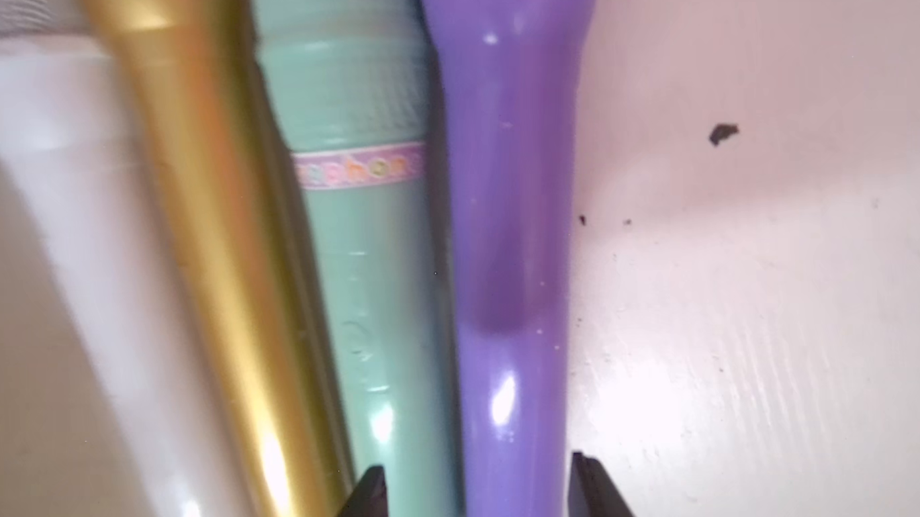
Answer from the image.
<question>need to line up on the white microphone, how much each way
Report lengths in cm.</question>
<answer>12.0 centimetres left; 7.2 centimetres up.</answer>
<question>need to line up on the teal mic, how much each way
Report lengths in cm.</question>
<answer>3.2 centimetres left; 7.6 centimetres up.</answer>
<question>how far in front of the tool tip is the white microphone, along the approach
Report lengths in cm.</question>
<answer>Around 6.0 centimetres.</answer>
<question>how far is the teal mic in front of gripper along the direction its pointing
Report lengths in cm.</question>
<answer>Around 4.7 centimetres.</answer>
